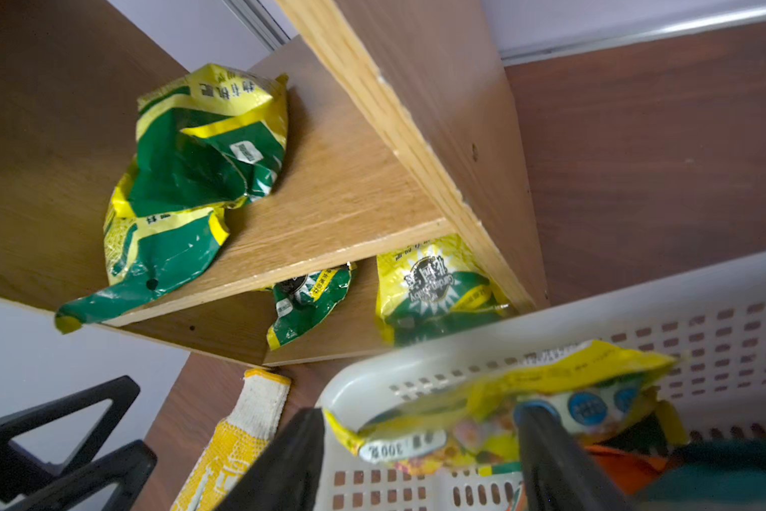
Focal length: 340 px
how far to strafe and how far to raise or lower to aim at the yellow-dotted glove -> Left by 16.9 centimetres, then down by 24.1 centimetres
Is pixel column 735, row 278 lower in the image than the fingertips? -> No
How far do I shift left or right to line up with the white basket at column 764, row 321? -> Right by 14.5 centimetres
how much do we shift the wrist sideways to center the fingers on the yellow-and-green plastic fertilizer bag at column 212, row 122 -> Left by 11.8 centimetres
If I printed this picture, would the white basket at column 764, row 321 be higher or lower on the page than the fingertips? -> Higher
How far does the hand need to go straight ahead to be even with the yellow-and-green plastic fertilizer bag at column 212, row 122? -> 14.3 centimetres
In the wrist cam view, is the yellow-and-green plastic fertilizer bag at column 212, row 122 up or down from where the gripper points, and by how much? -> Up by 5.4 centimetres
